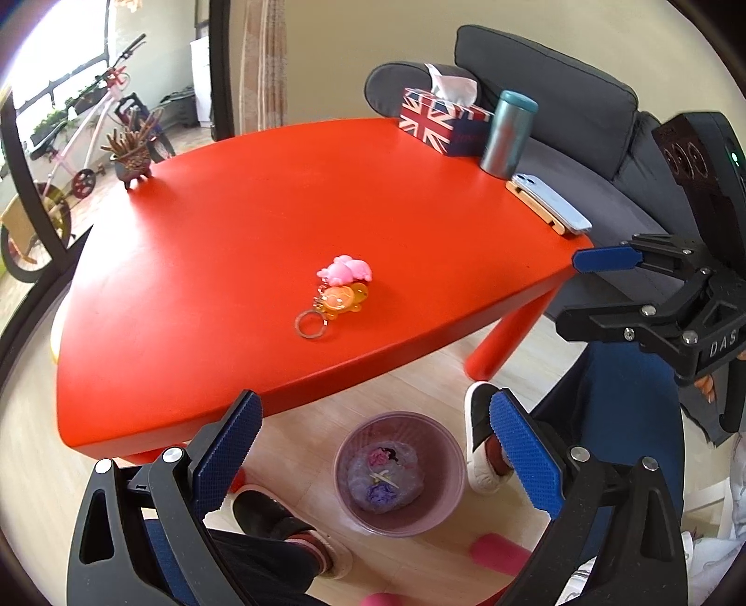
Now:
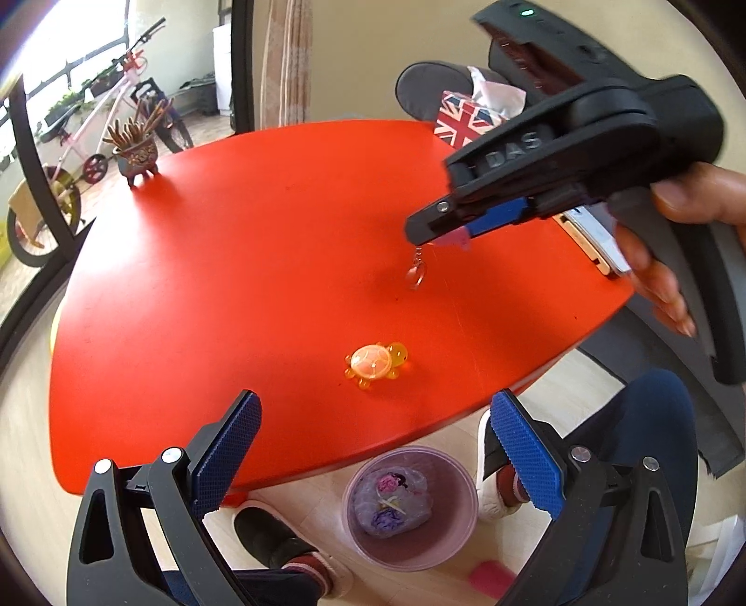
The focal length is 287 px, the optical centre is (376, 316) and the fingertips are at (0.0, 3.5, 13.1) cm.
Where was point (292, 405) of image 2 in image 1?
[279, 354]
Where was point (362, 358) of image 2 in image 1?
[330, 295]
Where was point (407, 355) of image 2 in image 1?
[368, 293]
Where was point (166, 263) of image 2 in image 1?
[164, 248]
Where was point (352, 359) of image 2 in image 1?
[322, 297]
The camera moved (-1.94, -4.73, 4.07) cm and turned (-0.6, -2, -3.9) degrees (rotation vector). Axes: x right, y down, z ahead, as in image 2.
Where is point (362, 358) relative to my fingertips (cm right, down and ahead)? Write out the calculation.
In image 1: (330, 295)
Lens distortion: small
Without the rotation = (330, 295) rotated by (0.6, 2, 3.9) degrees = (342, 289)
Parallax in y = 289 - 358 = -69 px
Pixels from centre = 289 - 316 = -27 px
Depth = (focal length * move down - pixels from centre * move ahead) / parallax = (287 * (-4.73) - (-27) * 4.07) / (-69) = (-1357.51 - (-109.89)) / (-69) = -1247.62 / (-69) = 18.1 cm
Right of the camera = (x - centre x) * depth / focal length = (362 - 376) * 18.1 / 287 = -0.9 cm
Down from the camera = (y - centre y) * depth / focal length = (358 - 316) * 18.1 / 287 = 2.6 cm
Offset = (right, down, depth) - fingertips = (-0.9, 2.6, 18.1) - (0.0, 3.5, 13.1) = (-0.9, -0.9, 5.0) cm
Between the fingers? no
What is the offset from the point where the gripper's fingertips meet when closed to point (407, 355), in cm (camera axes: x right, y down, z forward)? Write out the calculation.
In image 1: (368, 293)
Lens distortion: small
Without the rotation = (368, 293) rotated by (0.6, 2, 3.9) degrees = (380, 290)
Parallax in y = 290 - 355 = -65 px
Pixels from centre = 290 - 316 = -26 px
Depth = (focal length * move down - pixels from centre * move ahead) / parallax = (287 * (-4.73) - (-26) * 4.07) / (-65) = (-1357.51 - (-105.82)) / (-65) = -1251.69 / (-65) = 19.3 cm
Right of the camera = (x - centre x) * depth / focal length = (407 - 376) * 19.3 / 287 = 2.1 cm
Down from the camera = (y - centre y) * depth / focal length = (355 - 316) * 19.3 / 287 = 2.6 cm
Offset = (right, down, depth) - fingertips = (2.1, 2.6, 19.3) - (0.0, 3.5, 13.1) = (2.1, -0.9, 6.2) cm
Between the fingers? no
